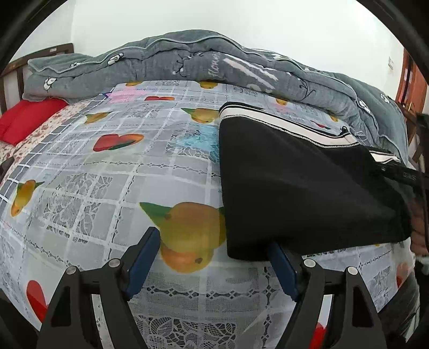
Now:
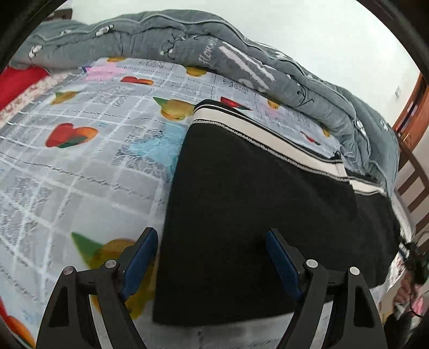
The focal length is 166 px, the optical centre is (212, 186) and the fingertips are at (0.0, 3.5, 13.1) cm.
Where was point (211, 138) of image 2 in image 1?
[240, 126]
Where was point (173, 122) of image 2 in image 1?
[204, 124]
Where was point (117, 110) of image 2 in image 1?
[153, 121]
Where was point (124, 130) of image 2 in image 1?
[165, 133]
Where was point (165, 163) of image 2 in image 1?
[209, 150]
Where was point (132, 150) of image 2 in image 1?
[179, 143]
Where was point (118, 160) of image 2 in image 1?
[170, 151]
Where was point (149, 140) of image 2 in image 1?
[191, 136]
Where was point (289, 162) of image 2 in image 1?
[307, 140]
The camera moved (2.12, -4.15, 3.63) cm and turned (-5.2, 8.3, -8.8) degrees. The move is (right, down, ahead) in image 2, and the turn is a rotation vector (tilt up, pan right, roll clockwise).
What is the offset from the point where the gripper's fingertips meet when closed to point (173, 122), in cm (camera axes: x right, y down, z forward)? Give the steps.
In image 1: (204, 124)
Lens distortion: small
With the camera's turn undone = (204, 124) rotated by (5.2, -8.3, 8.8) degrees = (190, 103)
Disparity in y = 103 - 122 = -19 px
Pixels from centre = 103 - 186 = -83 px
Depth = (focal length × move down - pixels from centre × move ahead) / disparity = (166 × (-4.15) - (-83) × 3.63) / (-19) = (-688.9 - (-301.29)) / (-19) = -387.61 / (-19) = 20.4 cm
Right of the camera ≈ -5.2 cm
Down from the camera ≈ -8.4 cm
Offset = (right, down, depth) - fingertips = (-5.2, -8.4, 20.4) - (0.0, 3.5, 13.1) = (-5.2, -11.9, 7.3) cm
Would closing now pinch that exact spot? no
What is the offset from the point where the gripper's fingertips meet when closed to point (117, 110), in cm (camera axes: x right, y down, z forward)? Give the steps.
In image 1: (153, 121)
Lens distortion: too large to triangulate
Depth by eye ≈ 18.8 cm
Right of the camera ≈ -13.5 cm
Down from the camera ≈ -10.7 cm
Offset = (right, down, depth) - fingertips = (-13.5, -10.7, 18.8) - (0.0, 3.5, 13.1) = (-13.5, -14.2, 5.7) cm
Would closing now pinch that exact spot? no
